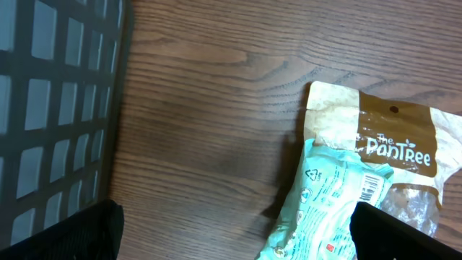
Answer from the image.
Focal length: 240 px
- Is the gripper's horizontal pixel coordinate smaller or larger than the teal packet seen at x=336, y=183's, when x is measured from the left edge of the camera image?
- smaller
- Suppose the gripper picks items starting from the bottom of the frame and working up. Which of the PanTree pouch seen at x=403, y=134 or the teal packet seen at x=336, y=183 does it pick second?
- the PanTree pouch
